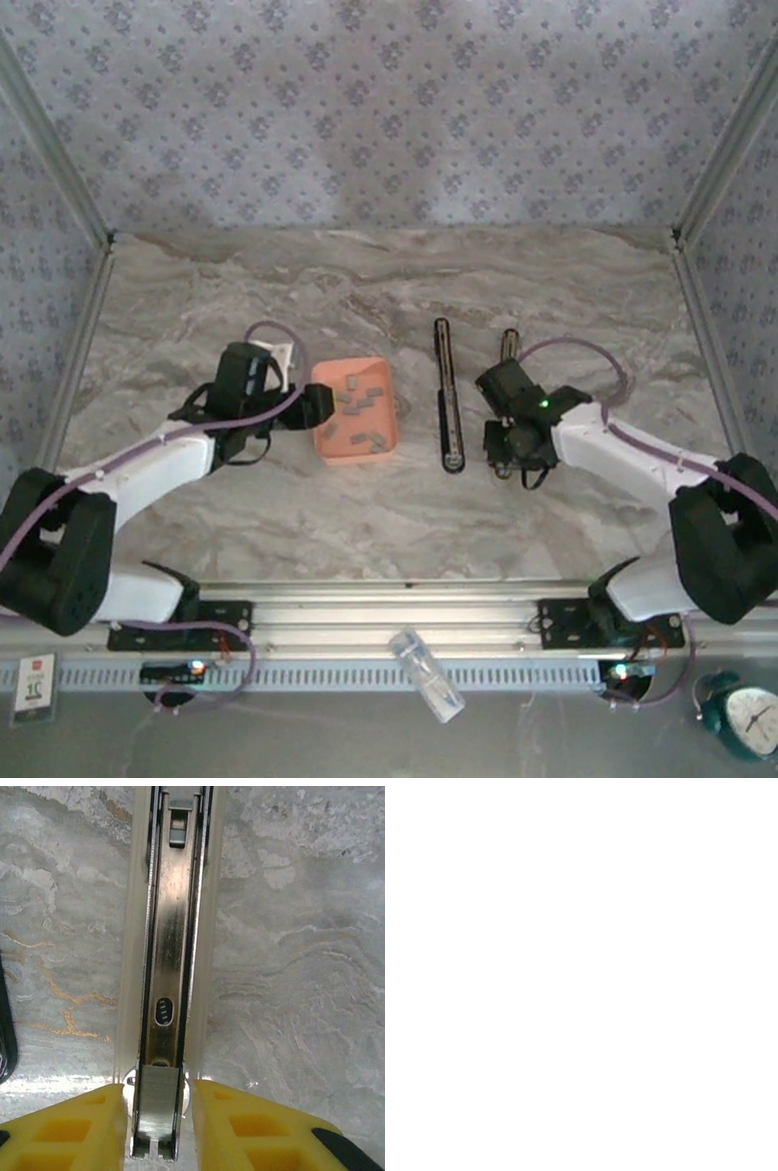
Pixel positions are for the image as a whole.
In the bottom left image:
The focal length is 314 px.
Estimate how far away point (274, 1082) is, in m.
0.132
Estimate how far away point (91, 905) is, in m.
0.123
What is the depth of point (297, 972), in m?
0.124
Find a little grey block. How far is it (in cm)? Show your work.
Position in the image: (157, 1103)
Opposite edges: (153, 1141), (161, 1066)
Span in the image = √((161 − 153)² + (1141 − 1066)²) = 75 px
True span ≈ 2.6 cm
Depth = focal length × true span ÷ span in the image = 314 × 2.6 ÷ 75 = 10.9 cm
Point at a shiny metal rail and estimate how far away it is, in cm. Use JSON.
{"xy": [167, 946], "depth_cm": 9.7}
